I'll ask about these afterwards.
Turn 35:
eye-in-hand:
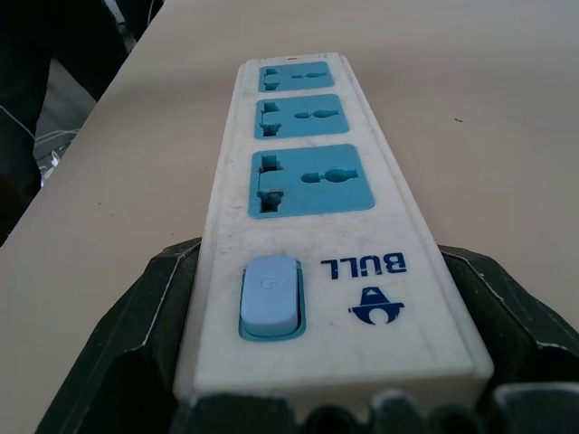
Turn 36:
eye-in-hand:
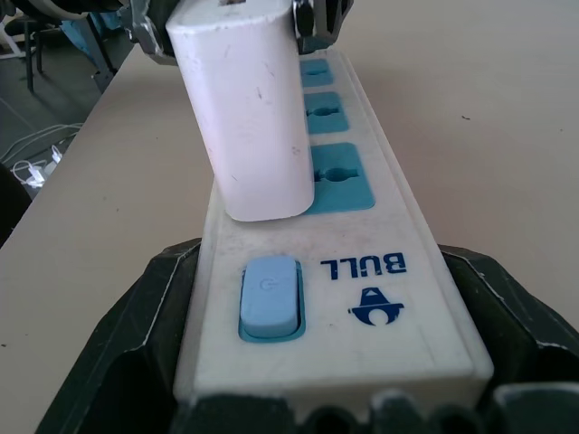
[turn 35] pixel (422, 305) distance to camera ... 7 centimetres
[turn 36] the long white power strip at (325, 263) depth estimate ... 8 centimetres
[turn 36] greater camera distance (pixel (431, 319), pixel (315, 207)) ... pixel (315, 207)
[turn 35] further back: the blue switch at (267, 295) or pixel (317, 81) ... pixel (317, 81)
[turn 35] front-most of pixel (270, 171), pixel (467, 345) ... pixel (467, 345)
